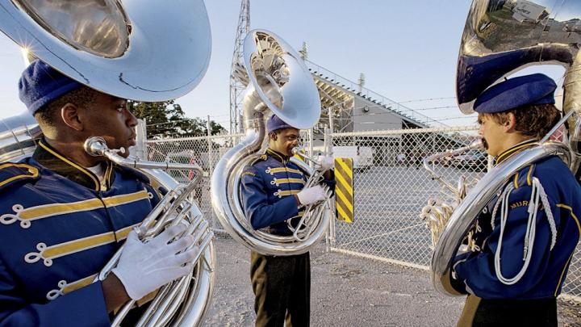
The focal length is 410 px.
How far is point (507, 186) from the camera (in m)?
1.179
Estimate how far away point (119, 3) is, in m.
1.123
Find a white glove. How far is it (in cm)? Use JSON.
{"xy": [153, 262], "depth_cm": 98.8}
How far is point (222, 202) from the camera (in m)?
1.726
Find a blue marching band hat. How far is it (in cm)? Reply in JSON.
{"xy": [516, 94], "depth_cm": 119.5}
